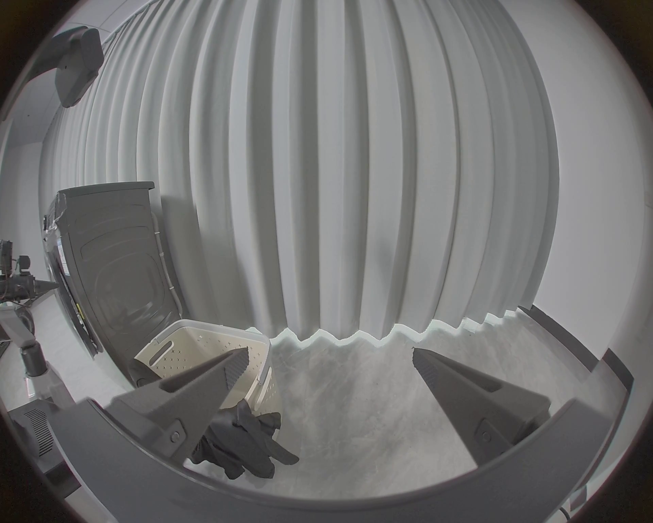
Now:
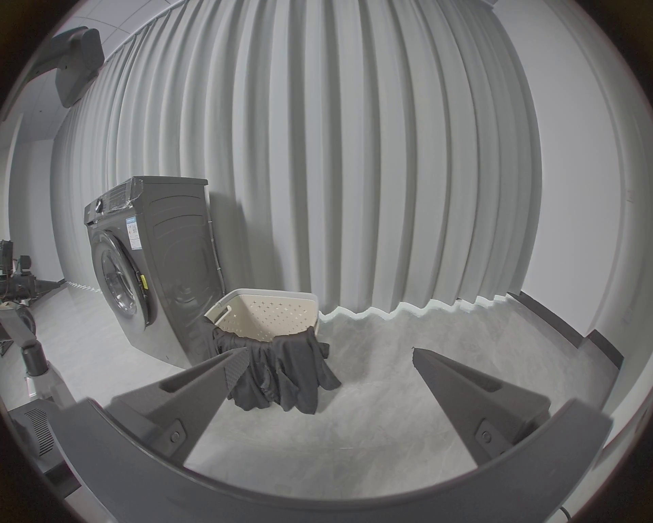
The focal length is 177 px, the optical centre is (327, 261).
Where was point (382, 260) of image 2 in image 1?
[371, 276]
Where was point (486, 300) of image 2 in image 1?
[495, 318]
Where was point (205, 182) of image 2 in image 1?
[151, 185]
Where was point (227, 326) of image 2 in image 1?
[169, 365]
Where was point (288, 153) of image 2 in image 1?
[245, 142]
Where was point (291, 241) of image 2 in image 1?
[253, 254]
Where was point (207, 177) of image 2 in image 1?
[159, 178]
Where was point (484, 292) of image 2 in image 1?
[494, 309]
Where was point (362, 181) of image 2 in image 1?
[342, 173]
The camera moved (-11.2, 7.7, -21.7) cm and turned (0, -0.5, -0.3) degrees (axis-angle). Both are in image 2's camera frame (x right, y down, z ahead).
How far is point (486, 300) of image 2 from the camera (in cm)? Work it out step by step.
Same point in image 1: (495, 318)
Lens distortion: too large to triangulate
Depth by eye ≈ 107.1 cm
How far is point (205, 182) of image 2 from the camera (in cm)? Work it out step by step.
Same point in image 1: (151, 185)
Lens distortion: too large to triangulate
Depth by eye ≈ 71.6 cm
